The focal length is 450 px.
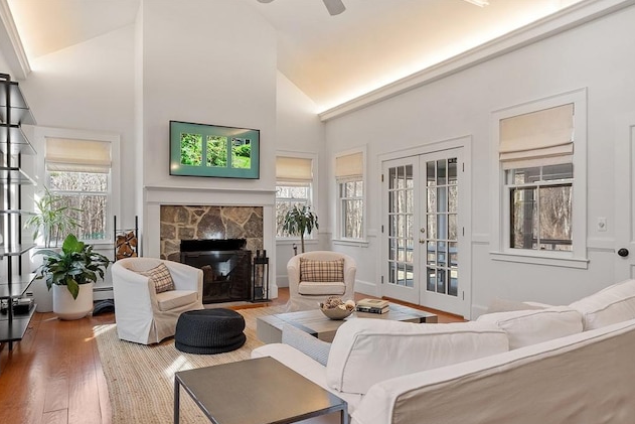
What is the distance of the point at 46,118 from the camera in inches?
224

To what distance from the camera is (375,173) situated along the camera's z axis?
6.72 metres

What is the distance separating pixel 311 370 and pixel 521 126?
373cm

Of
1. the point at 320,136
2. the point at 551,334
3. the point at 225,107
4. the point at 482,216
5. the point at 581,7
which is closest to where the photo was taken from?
the point at 551,334

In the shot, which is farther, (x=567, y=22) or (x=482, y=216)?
(x=482, y=216)

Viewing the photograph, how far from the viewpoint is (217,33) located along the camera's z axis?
6.05 m

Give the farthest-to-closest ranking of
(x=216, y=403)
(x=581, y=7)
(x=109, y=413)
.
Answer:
(x=581, y=7) > (x=109, y=413) > (x=216, y=403)

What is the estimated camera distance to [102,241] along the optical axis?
6033mm

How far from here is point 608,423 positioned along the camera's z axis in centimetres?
171

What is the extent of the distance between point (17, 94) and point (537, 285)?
4984 mm

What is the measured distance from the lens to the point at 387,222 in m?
6.50

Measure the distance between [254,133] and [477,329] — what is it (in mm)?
5059

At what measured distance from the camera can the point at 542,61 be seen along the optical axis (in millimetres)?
4371

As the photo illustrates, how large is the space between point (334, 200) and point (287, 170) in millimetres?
962

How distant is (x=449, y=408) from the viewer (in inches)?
49.6

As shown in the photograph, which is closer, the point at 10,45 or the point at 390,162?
the point at 10,45

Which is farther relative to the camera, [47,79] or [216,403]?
[47,79]

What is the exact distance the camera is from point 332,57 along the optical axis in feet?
21.5

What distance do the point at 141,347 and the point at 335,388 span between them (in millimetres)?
3051

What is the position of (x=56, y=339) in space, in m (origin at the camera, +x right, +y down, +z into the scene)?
(-2.52, 1.24, 4.32)

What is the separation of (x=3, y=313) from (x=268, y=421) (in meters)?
4.01

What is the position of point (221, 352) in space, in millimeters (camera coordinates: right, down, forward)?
(-820, 1208, 3824)

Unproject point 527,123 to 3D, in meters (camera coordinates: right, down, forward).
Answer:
(2.12, -0.89, 4.49)
